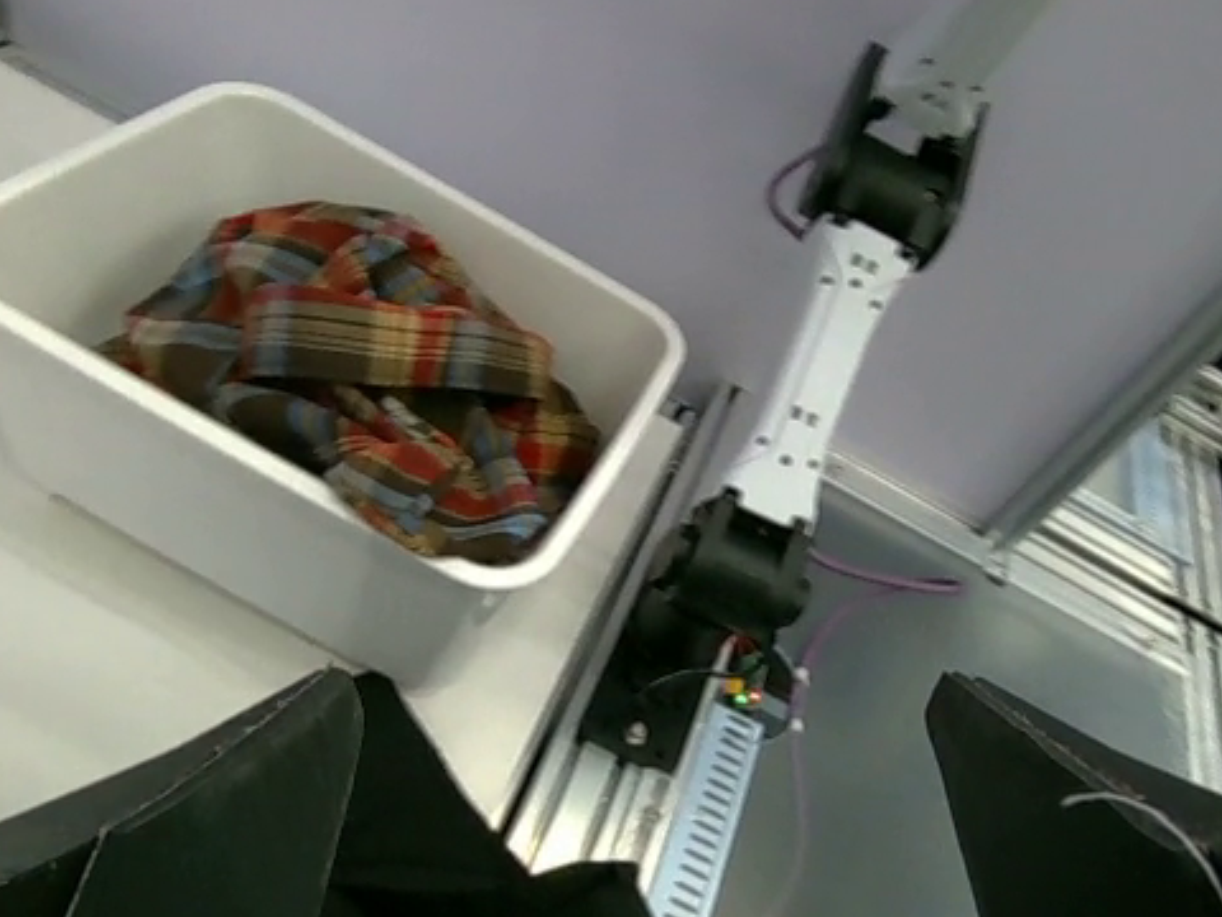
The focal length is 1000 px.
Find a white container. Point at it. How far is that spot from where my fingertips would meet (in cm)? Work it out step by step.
Where the fingertips would meet: at (650, 693), depth ≈ 14.9 cm
White container: at (44, 255), depth ≈ 53.6 cm
Forward = object depth - fingertip depth = 53.6 - 14.9 = 38.7 cm
Right of the fingertips ≈ -33.6 cm
Down from the fingertips ≈ -18.8 cm
Straight-line distance = √(forward² + right² + down²) = √(38.7² + (-33.6)² + (-18.8)²) = 54.6 cm
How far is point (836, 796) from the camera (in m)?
0.682
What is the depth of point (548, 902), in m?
0.438
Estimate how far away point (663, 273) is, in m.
0.849
